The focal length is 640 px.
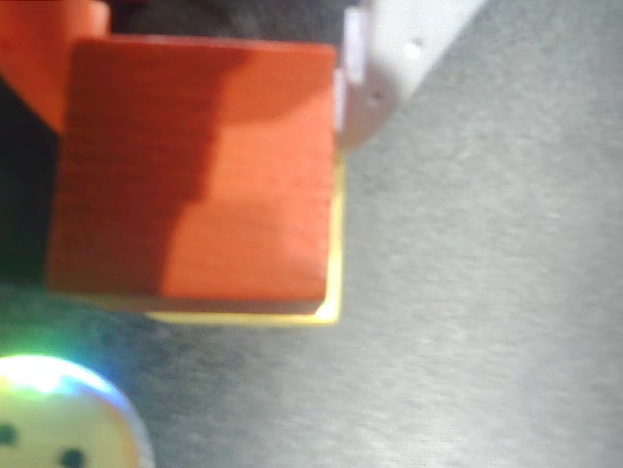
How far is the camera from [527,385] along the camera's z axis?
0.403 ft

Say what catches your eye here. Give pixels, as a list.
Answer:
- yellow cube [243,317]
- orange cube [195,175]
